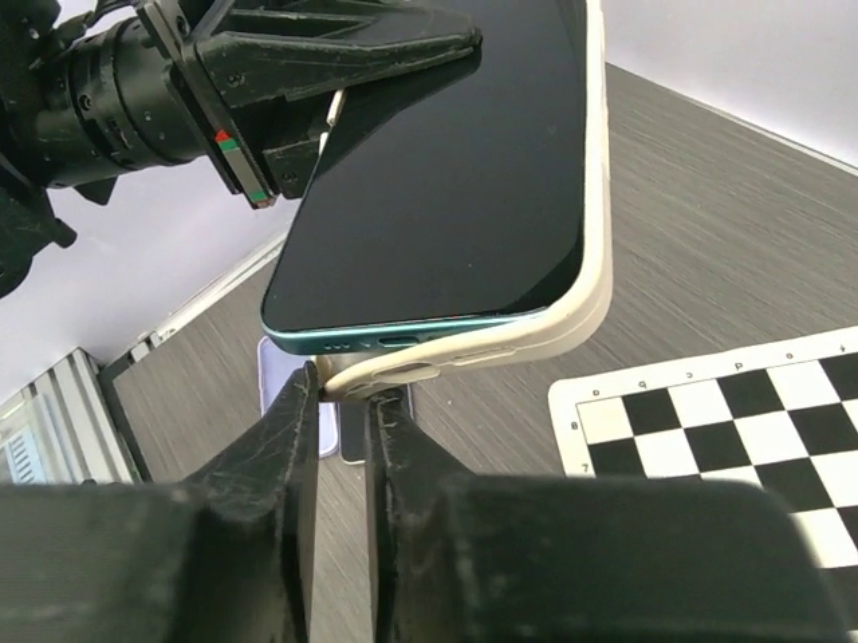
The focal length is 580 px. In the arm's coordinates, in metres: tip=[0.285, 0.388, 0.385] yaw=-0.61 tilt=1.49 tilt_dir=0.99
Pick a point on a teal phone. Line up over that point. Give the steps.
Teal phone: pixel (433, 248)
Where the gripper would land: (343, 388)
Offset right in the picture ~ 0.032 m
Offset up in the picture ~ 0.010 m
Picture right, in the arm's axes = (cos(yaw), sin(yaw)) = (cos(-0.61), sin(-0.61)) = (0.820, -0.573)
Picture up, in the arm's axes = (-sin(yaw), cos(yaw)) = (0.573, 0.820)
Move = offset right * picture right + offset up * picture up = 0.032 * (0.820, -0.573) + 0.010 * (0.573, 0.820) = (0.032, -0.010) m
Target = tip + move = (0.285, 0.388) + (0.032, -0.010) = (0.317, 0.378) m
Length of the move = sqrt(0.032**2 + (-0.010)**2) = 0.034 m
Lined up before moving (within 0.02 m)? 0.034 >= 0.02, so no
